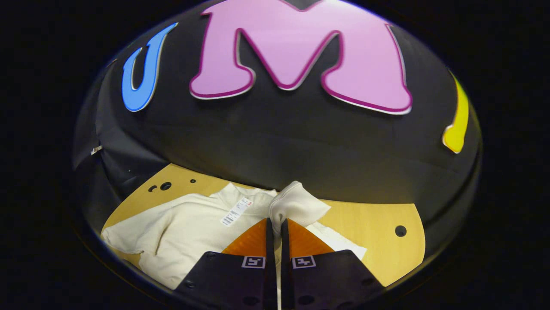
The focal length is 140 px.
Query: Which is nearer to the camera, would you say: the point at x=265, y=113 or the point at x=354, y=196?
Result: the point at x=265, y=113
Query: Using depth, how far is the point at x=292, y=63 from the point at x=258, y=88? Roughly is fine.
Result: 7 cm
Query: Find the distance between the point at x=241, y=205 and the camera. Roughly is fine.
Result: 35 cm
